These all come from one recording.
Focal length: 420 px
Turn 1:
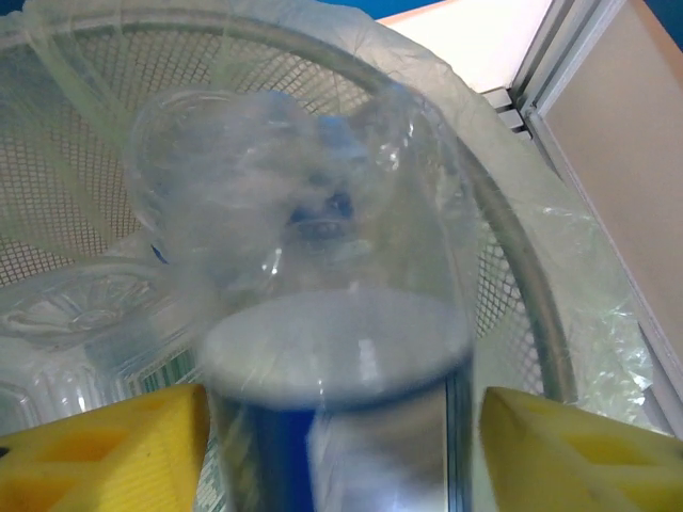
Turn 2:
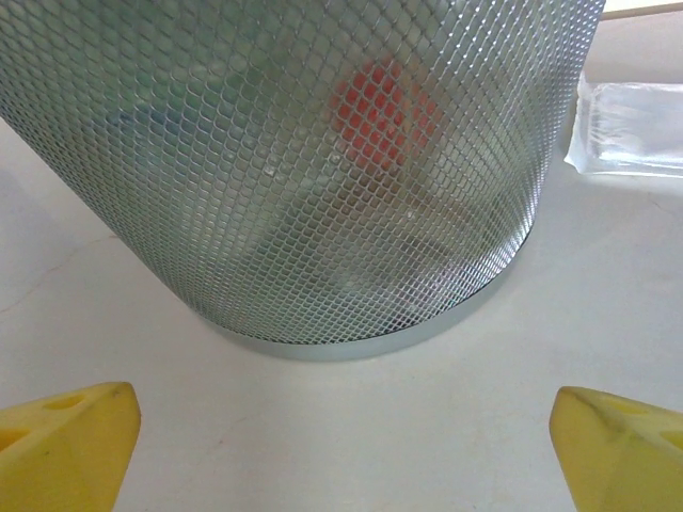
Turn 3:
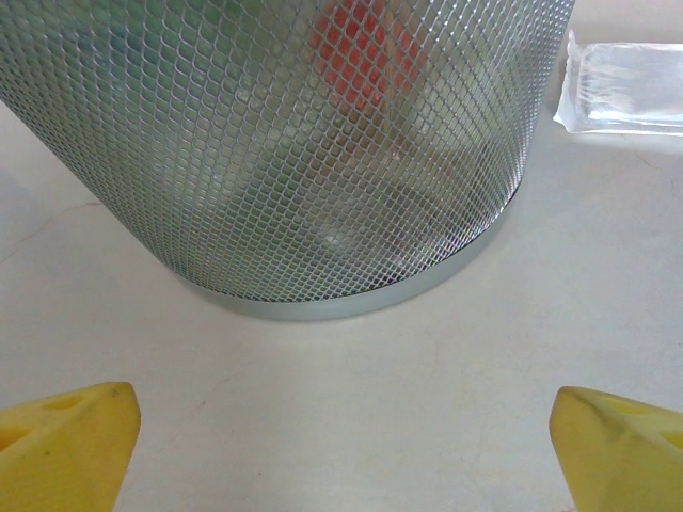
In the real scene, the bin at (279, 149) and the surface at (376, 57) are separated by 33 mm, point to point.
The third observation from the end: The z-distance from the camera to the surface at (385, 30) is 135 mm.
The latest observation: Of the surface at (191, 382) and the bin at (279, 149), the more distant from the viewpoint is the surface at (191, 382).
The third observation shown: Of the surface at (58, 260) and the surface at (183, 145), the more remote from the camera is the surface at (58, 260).
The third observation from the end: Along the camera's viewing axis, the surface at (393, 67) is 132 mm out.
